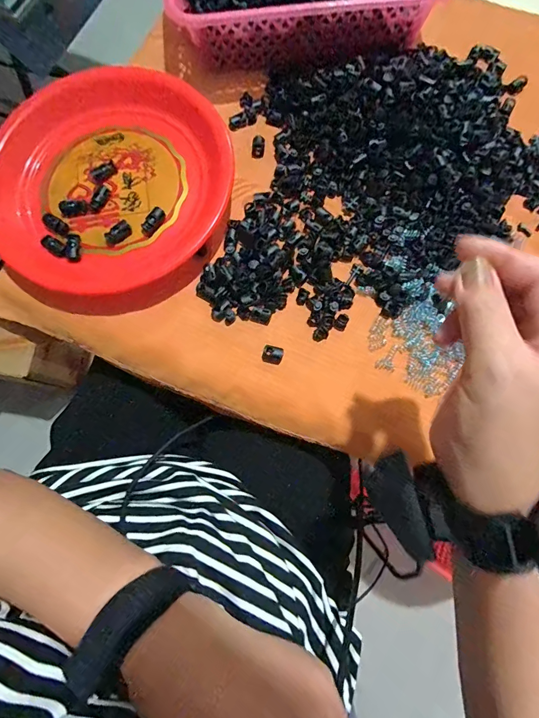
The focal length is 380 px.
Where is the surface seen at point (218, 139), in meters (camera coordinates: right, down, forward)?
(-0.053, -0.228, 0.388)

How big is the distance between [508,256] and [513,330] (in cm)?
4.2

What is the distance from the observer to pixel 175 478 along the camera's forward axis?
36.5 cm

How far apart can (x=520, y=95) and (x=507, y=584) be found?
52.0 cm

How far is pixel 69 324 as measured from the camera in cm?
39.6

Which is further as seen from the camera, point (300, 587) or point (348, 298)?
point (348, 298)

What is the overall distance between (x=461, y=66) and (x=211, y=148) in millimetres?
293

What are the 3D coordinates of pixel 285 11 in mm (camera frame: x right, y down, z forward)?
(17, -365, 390)

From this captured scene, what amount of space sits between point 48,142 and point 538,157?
541 mm

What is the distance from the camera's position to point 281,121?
1.414ft

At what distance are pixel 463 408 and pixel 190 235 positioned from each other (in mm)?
305

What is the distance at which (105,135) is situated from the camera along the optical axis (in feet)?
1.388

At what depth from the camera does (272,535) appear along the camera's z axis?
0.353 metres

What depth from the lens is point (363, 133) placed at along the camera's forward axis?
400 mm

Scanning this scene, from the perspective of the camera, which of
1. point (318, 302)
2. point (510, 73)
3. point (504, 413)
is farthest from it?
point (510, 73)

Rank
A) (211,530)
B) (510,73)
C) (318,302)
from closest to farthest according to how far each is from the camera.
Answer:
(211,530), (318,302), (510,73)

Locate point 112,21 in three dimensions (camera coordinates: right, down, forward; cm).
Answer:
(-27.1, -58.6, 64.7)

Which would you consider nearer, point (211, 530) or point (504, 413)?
point (504, 413)

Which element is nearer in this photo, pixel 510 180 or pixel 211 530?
pixel 211 530

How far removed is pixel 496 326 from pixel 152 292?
0.980 feet

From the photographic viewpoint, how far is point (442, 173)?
0.377m

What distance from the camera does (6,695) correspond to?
18.3 cm

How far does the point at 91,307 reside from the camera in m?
0.376
